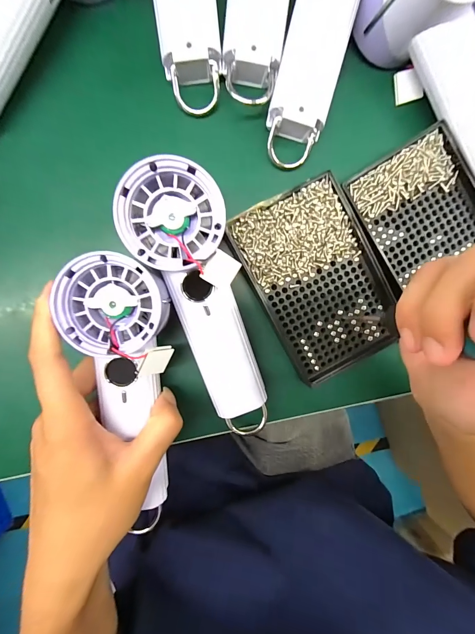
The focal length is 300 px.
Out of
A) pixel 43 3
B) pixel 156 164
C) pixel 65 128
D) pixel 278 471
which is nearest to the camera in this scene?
pixel 156 164

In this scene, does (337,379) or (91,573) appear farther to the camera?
(337,379)

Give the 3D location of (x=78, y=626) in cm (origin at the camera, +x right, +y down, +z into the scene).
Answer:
(-9.8, 19.0, 18.3)

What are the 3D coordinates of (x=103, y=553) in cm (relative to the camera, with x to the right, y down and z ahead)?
(-7.8, 13.8, 17.4)

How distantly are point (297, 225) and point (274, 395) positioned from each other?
0.140 metres

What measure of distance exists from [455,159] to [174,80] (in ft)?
0.704

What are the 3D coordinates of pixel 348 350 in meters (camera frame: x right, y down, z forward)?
(0.088, 0.026, 0.237)

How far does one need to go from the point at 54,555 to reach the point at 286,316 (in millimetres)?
204

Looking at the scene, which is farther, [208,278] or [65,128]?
[65,128]

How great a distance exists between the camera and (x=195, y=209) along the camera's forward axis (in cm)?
18.4

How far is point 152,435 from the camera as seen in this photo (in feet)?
0.612

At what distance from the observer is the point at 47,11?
0.638 ft

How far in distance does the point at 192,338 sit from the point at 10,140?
0.719 feet

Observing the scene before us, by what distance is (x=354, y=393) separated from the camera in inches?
10.33

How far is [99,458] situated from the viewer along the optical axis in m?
0.174

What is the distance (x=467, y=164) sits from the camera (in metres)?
0.221

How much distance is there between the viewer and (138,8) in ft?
0.740

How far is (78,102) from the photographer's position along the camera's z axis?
0.806 feet

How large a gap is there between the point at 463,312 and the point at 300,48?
208 millimetres

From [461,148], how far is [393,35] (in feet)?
0.296

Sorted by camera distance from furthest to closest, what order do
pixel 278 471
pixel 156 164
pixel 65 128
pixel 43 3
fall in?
pixel 278 471 > pixel 65 128 > pixel 43 3 > pixel 156 164

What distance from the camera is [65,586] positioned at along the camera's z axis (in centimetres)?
16.4

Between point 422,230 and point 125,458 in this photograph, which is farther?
point 422,230
